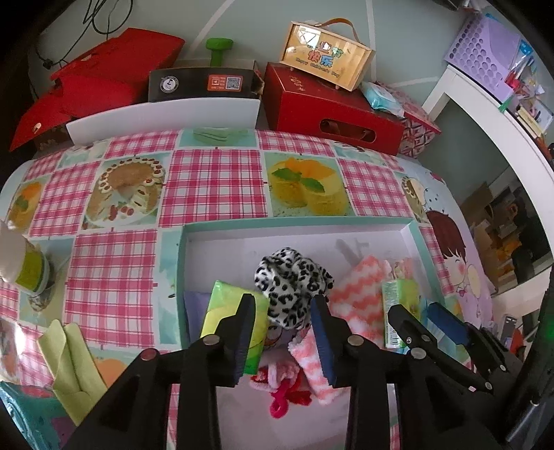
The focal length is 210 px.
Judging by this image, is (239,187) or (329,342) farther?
(239,187)

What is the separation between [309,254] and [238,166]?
0.15 meters

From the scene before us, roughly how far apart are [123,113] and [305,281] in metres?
0.41

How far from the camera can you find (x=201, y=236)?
19.8 centimetres

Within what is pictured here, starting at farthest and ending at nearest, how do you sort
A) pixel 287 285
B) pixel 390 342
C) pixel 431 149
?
pixel 431 149 > pixel 390 342 > pixel 287 285

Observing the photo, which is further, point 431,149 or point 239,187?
point 431,149

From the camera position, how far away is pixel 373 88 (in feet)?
1.31

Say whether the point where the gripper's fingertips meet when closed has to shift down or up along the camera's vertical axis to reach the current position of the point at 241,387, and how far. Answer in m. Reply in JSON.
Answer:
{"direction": "down", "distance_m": 0.090}

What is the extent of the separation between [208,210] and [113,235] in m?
0.12

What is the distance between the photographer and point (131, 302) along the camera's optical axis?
0.535 ft

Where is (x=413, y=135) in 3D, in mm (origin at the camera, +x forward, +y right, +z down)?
(493, 403, -330)

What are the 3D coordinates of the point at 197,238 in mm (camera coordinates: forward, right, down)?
(198, -81, -5)

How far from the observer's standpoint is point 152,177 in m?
0.23

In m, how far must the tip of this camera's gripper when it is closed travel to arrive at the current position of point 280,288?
0.007

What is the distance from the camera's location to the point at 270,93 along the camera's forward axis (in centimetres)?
38.8

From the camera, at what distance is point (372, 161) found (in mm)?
344

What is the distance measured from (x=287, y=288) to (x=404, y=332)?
0.291 feet

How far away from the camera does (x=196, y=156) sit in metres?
0.26

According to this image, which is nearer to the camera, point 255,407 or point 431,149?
point 255,407

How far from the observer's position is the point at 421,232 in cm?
30.0

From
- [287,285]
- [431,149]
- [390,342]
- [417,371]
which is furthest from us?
[431,149]

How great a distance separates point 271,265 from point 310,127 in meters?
0.36

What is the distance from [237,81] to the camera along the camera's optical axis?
0.28 metres

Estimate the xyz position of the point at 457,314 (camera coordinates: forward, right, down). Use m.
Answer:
(0.237, 0.282, 0.113)

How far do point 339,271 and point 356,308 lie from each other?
0.188ft

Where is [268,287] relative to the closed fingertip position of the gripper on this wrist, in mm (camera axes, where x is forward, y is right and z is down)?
(13, -8, -5)

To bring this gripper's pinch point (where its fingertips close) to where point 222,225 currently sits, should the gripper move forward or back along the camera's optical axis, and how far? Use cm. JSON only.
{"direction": "forward", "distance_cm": 6.3}
